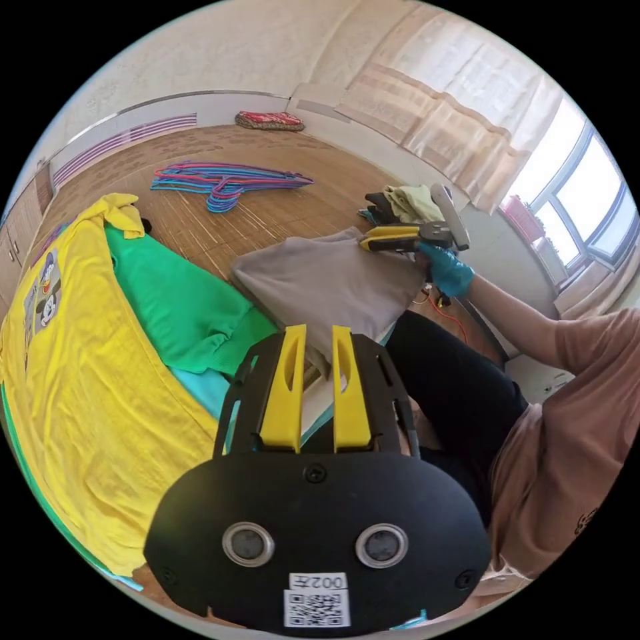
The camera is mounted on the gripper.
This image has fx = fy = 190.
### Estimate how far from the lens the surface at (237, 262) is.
274 mm.

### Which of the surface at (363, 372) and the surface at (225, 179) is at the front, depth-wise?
The surface at (363, 372).

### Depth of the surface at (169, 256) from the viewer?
249 mm.

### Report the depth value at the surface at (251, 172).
456 mm.

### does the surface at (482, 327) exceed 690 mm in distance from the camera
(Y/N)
Y.

